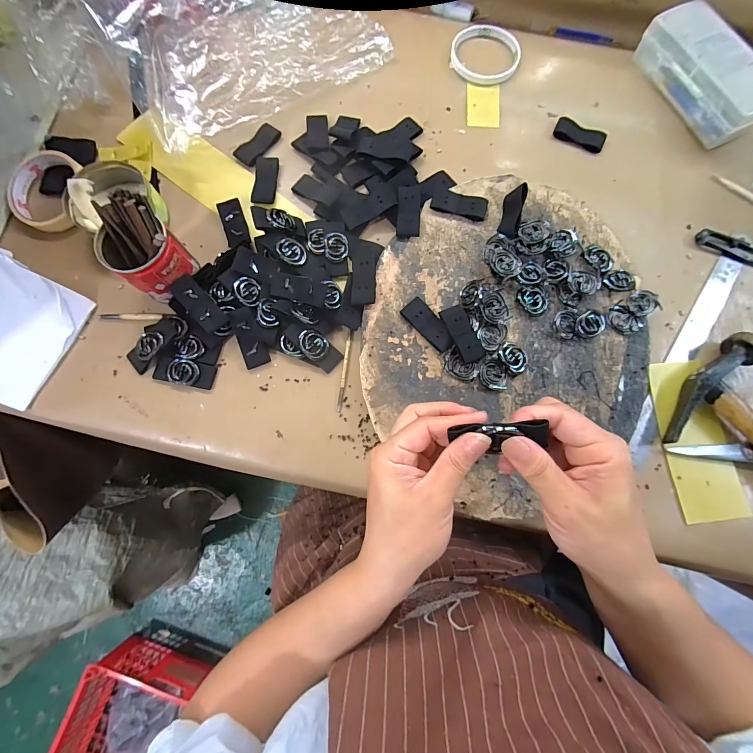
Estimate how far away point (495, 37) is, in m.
0.44
